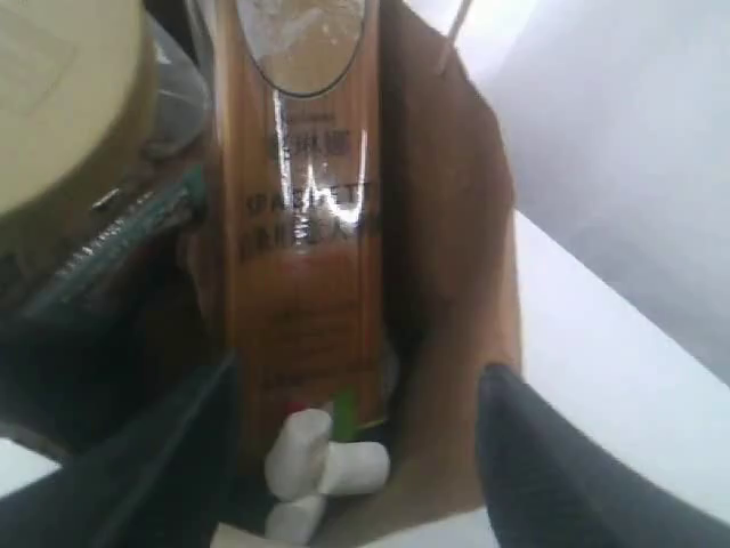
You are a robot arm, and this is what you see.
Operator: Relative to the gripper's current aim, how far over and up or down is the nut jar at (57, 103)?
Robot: 2.7 in left, 2.3 in up
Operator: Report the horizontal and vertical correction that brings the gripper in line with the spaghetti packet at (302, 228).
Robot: 0.9 in left, 0.0 in up
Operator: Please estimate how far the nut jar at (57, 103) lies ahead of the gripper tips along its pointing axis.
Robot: 1.2 in
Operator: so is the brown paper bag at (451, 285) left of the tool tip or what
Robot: Nope
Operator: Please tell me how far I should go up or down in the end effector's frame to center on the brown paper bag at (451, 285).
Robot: 1.1 in down
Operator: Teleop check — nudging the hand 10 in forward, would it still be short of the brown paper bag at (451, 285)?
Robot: Nope
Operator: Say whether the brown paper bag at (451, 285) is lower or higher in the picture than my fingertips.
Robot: Higher
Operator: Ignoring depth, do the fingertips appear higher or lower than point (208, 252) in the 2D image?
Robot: Lower
